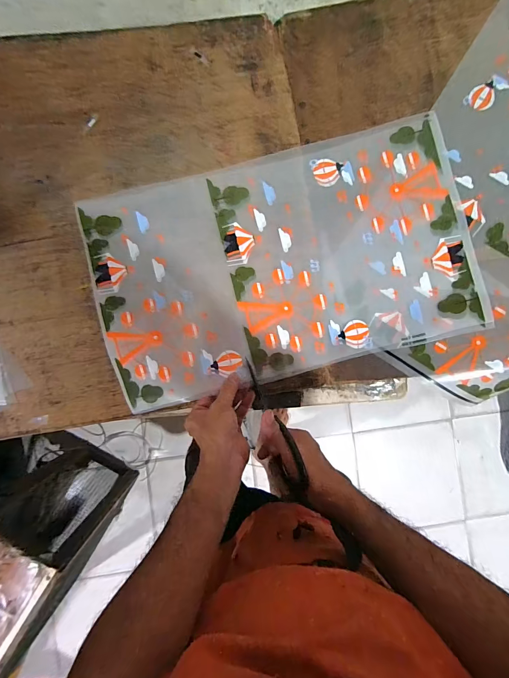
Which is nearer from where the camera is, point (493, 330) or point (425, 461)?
point (493, 330)

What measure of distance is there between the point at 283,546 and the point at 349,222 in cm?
46.8

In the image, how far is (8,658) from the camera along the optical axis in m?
0.68

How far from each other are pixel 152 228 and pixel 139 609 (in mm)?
475

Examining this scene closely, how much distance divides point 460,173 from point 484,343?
0.26 meters

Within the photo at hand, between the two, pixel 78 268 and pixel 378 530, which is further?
pixel 78 268

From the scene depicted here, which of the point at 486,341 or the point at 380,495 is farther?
the point at 380,495

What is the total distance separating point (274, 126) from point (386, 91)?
7.12 inches

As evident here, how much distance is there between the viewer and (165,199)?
1.676ft

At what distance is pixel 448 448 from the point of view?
1309 millimetres

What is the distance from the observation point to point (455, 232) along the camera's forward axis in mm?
502

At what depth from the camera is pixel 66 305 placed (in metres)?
0.51

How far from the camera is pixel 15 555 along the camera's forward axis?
0.67 metres

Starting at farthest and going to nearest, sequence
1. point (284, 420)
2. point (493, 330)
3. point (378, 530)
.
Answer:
point (284, 420) > point (493, 330) > point (378, 530)

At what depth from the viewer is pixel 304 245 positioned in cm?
51.9

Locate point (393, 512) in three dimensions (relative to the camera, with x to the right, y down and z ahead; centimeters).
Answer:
(58.3, 72.7, 136.9)

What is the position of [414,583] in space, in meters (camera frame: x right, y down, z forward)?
(0.161, 0.245, 0.328)

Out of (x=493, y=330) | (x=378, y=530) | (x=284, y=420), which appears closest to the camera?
(x=378, y=530)

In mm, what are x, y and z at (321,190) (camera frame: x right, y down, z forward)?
(107, -237, 523)

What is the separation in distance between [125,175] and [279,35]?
340mm

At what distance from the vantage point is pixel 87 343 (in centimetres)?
51.1

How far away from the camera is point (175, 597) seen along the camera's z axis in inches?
12.34

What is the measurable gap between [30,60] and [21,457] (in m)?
1.24
